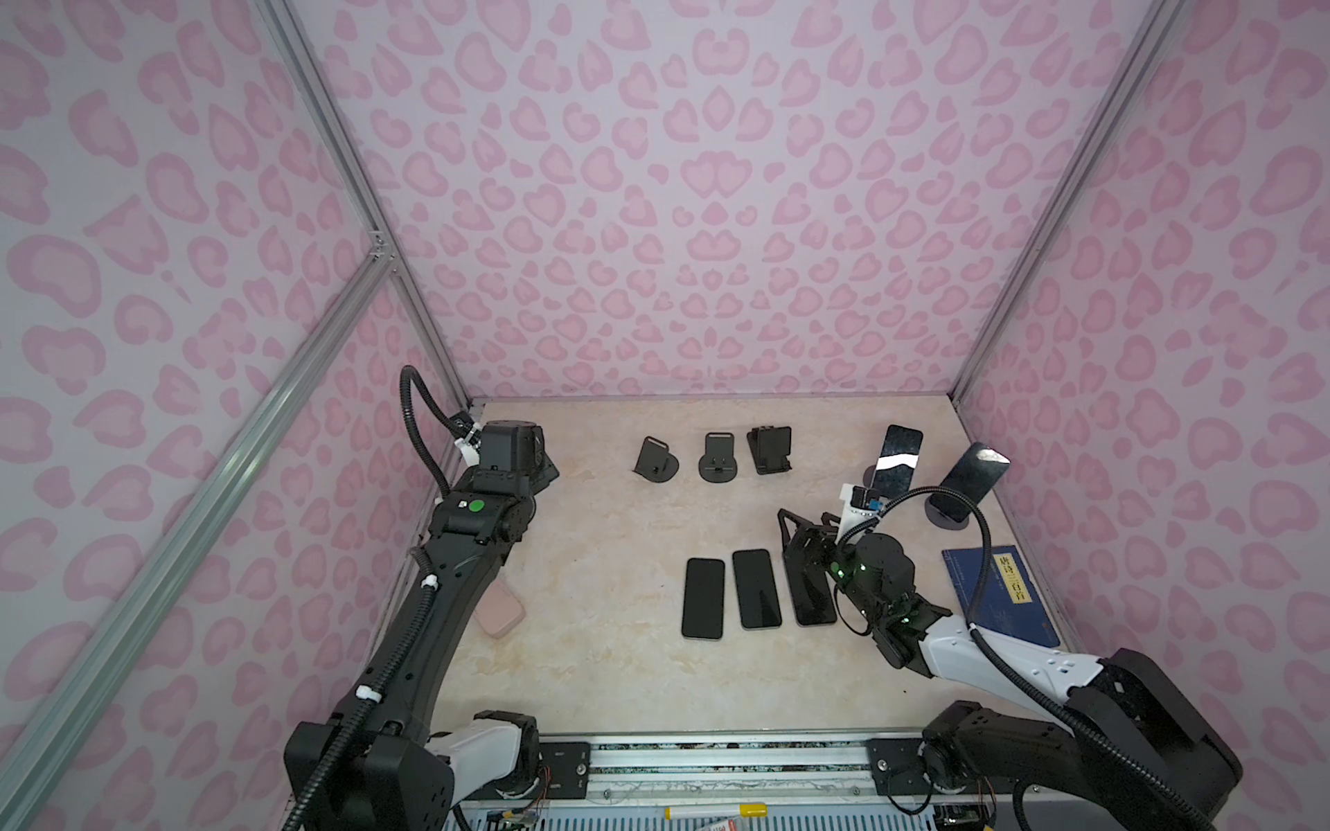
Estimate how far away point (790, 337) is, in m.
1.141
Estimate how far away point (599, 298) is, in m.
1.061
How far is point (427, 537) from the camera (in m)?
1.024
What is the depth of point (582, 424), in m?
1.194
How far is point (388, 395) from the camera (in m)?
0.988
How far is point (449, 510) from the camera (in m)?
0.532
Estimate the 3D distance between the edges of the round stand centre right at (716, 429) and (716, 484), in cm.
12.9
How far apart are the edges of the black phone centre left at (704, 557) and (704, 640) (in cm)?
14.5
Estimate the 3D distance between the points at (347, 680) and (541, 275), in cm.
79.0
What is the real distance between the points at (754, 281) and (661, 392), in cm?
35.4
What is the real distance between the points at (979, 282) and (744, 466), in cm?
60.1
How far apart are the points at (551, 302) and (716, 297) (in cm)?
34.0
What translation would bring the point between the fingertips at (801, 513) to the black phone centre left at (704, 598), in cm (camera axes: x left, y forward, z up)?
15.7, 5.9, -15.8
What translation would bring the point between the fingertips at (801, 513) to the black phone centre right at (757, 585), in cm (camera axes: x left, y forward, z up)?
6.2, 7.5, -13.9
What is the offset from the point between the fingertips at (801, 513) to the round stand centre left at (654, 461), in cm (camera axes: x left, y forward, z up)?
25.3, 19.5, 7.8
